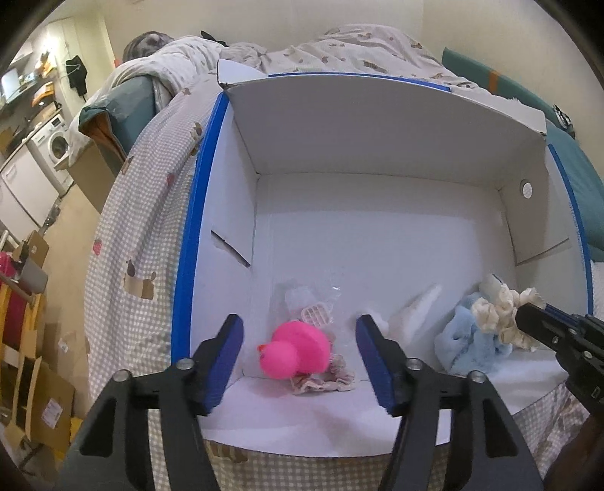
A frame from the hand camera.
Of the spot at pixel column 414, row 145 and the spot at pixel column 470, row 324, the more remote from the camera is the spot at pixel column 414, row 145.
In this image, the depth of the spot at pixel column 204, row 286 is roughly 12.3 centimeters.
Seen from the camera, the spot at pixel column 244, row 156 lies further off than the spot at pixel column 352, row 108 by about 4.2 centimeters.
